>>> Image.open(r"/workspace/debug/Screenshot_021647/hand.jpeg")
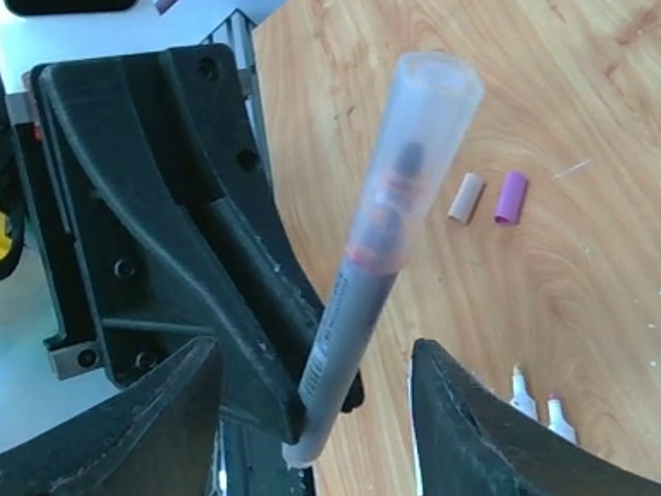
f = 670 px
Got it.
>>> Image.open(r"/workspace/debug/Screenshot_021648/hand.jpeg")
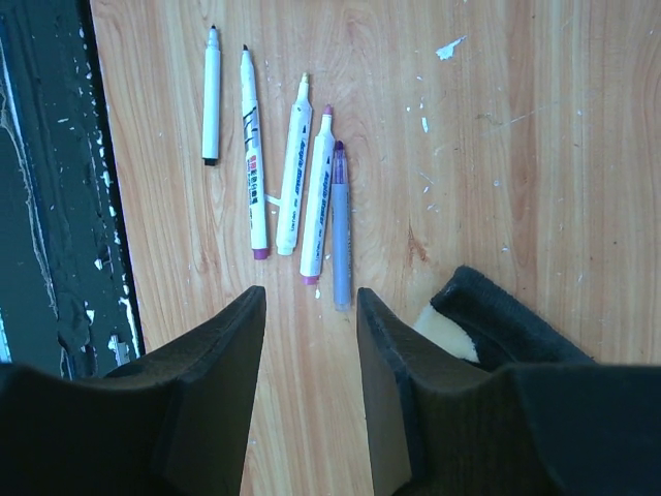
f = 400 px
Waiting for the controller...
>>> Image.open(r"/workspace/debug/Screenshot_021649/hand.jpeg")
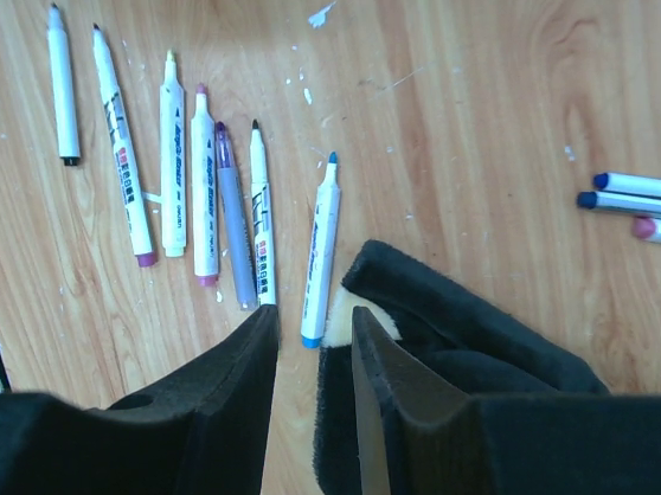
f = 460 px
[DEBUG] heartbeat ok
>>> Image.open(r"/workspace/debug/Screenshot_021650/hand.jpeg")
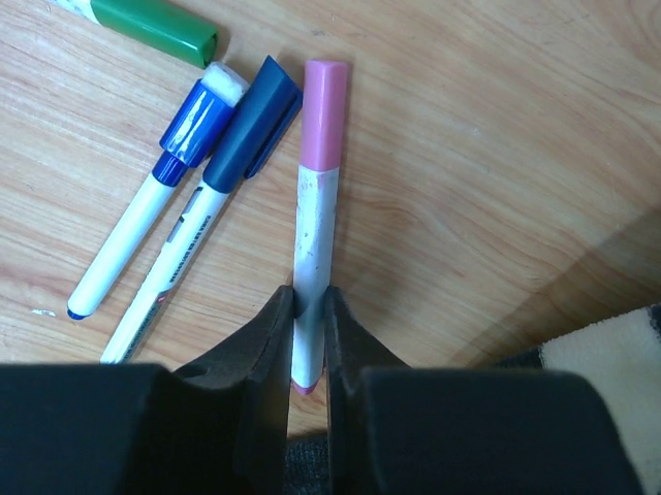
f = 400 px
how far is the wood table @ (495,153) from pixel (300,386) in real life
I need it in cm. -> 11.0 cm
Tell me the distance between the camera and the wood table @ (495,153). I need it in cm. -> 12.7 cm
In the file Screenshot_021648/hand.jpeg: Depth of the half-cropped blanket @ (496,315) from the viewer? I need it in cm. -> 22.7 cm
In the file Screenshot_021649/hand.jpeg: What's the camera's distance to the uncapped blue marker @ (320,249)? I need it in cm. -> 25.9 cm
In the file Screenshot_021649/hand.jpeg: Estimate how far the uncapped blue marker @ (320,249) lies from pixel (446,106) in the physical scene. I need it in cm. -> 10.7 cm
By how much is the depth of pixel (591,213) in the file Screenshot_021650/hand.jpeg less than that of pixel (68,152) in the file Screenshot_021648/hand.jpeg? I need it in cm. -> 15.1 cm
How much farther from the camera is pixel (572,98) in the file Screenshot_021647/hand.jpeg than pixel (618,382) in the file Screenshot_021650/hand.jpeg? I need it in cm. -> 27.6 cm
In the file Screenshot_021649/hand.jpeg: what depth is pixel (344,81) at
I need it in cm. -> 25.7 cm
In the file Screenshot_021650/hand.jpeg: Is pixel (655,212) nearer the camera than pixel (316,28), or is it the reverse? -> pixel (316,28)
